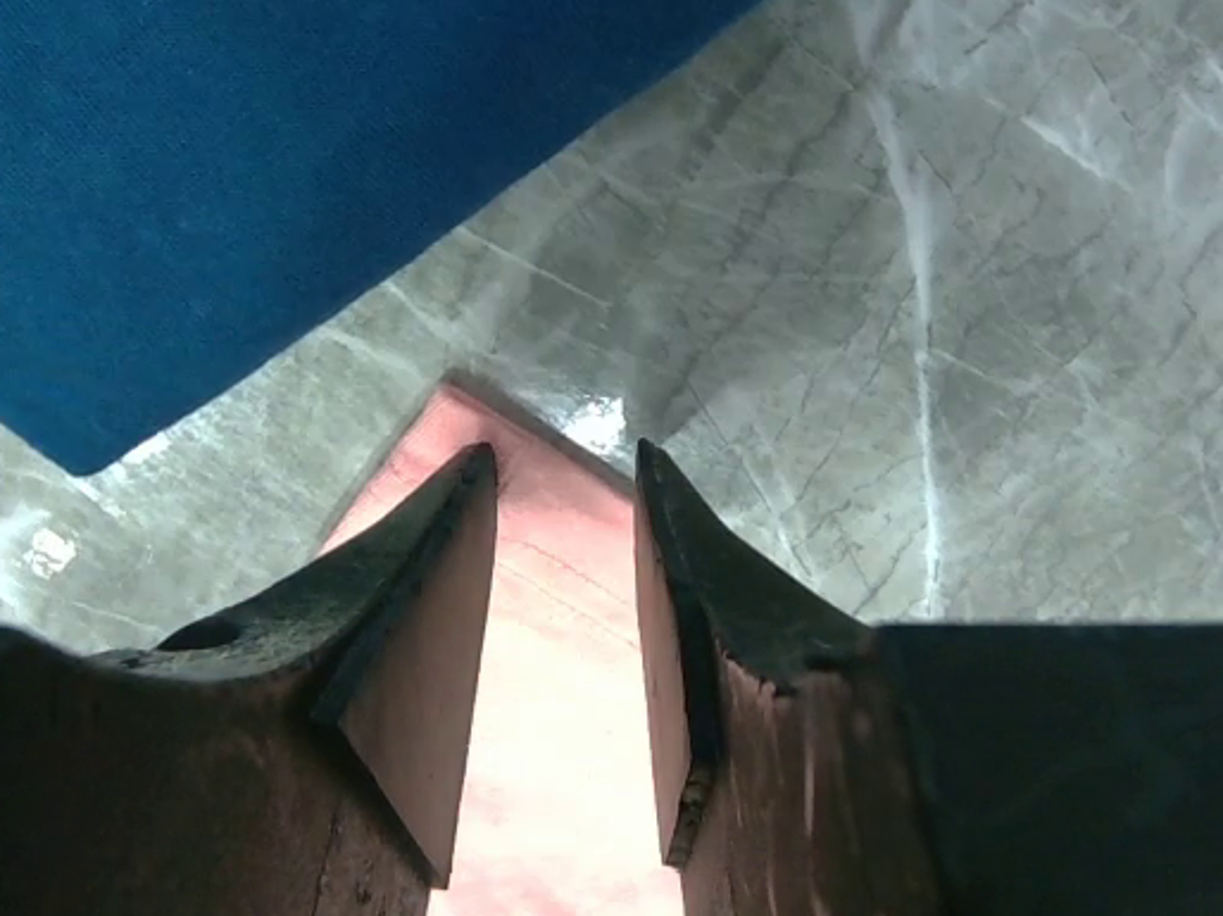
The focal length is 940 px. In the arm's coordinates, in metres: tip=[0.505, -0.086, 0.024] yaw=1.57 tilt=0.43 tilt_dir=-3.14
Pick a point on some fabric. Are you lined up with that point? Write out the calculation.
Fabric: pixel (177, 60)
Going straight down, the gripper lands at: (563, 443)
Gap right in the image ≈ -0.036 m
Gap up in the image ≈ 0.068 m
Image right, in the arm's axes = (cos(yaw), sin(yaw)) = (cos(1.57), sin(1.57)) = (0.001, 1.000)
Image up, in the arm's axes = (-sin(yaw), cos(yaw)) = (-1.000, 0.001)
Move = gap right * image right + gap up * image up = -0.036 * (0.001, 1.000) + 0.068 * (-1.000, 0.001) = (-0.068, -0.036) m
Goal = tip + move = (0.505, -0.086) + (-0.068, -0.036) = (0.437, -0.122) m
Length of the move = sqrt((-0.068)^2 + (-0.036)^2) = 0.077 m
Lined up (within 0.02 m)? 0.077 >= 0.02, so no
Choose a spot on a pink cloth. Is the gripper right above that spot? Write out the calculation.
Pink cloth: pixel (557, 848)
Going straight down, the gripper lands at: (563, 443)
Gap right in the image ≈ -0.004 m
Gap up in the image ≈ -0.105 m
Image right, in the arm's axes = (cos(yaw), sin(yaw)) = (cos(1.57), sin(1.57)) = (0.001, 1.000)
Image up, in the arm's axes = (-sin(yaw), cos(yaw)) = (-1.000, 0.001)
Move = gap right * image right + gap up * image up = -0.004 * (0.001, 1.000) + (-0.105) * (-1.000, 0.001) = (0.105, -0.004) m
Goal = tip + move = (0.505, -0.086) + (0.105, -0.004) = (0.610, -0.090) m
Length of the move = sqrt(0.105^2 + (-0.004)^2) = 0.105 m
Lined up (within 0.02 m)? 0.105 >= 0.02, so no
